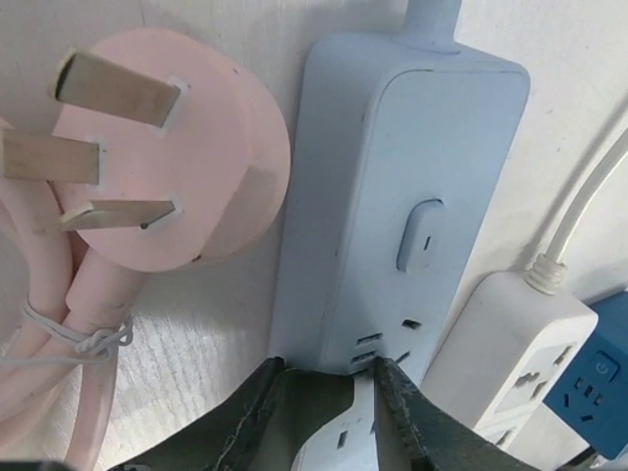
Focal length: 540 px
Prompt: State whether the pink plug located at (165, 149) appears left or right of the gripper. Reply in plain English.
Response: From the hand's current position, the pink plug located at (165, 149) is to the left.

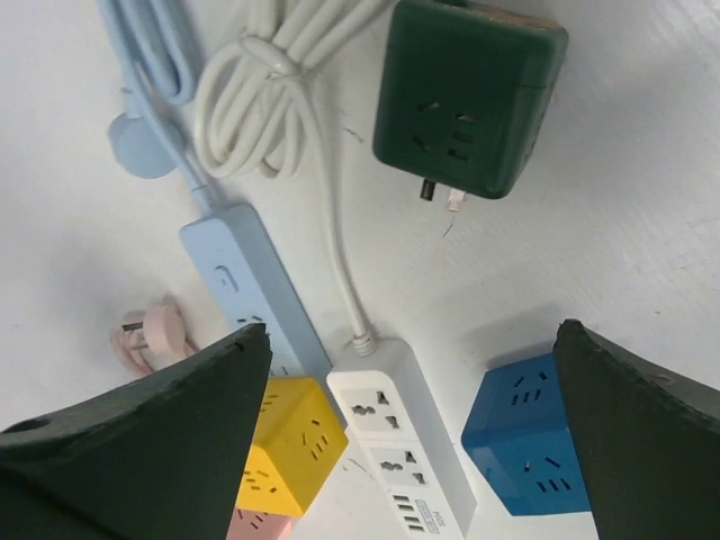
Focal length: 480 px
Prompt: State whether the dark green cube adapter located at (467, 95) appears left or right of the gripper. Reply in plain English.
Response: From the hand's current position, the dark green cube adapter located at (467, 95) is to the right.

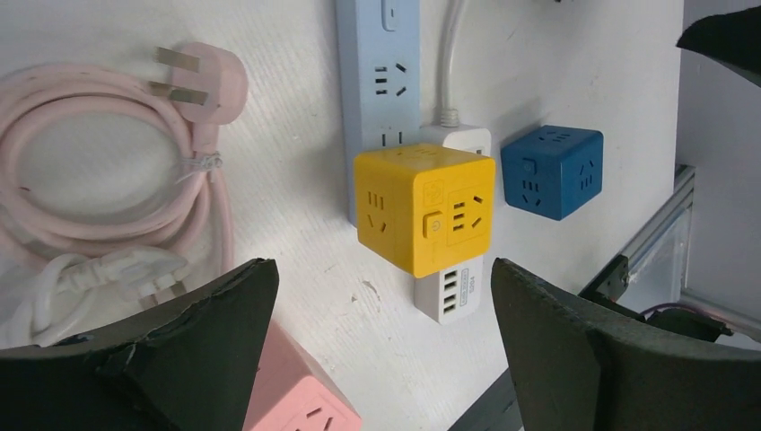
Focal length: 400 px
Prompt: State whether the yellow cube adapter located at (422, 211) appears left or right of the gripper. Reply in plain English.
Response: From the hand's current position, the yellow cube adapter located at (422, 211) is to the right.

